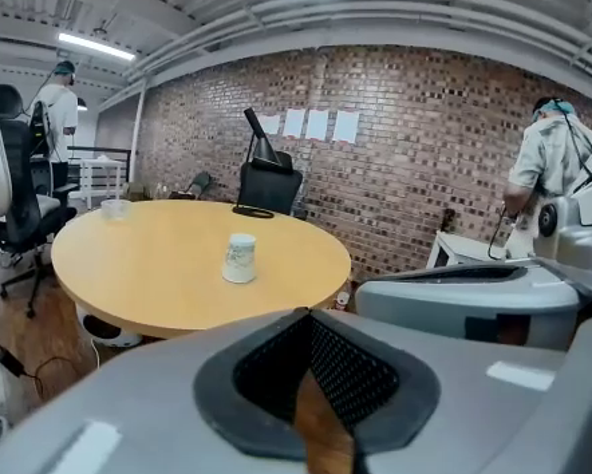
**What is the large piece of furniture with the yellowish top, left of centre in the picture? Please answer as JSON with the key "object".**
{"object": "table"}

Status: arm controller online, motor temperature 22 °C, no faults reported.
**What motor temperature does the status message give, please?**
22 °C

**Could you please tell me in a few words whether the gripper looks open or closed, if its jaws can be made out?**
Unclear from this view

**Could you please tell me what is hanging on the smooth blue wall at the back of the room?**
The back wall is actually reddish-brown brick, and white sheets of paper are hanging on it.

**How far apart are pixel (304, 151) and the cup at pixel (239, 257) in real space, point to point?**
177.7 cm.

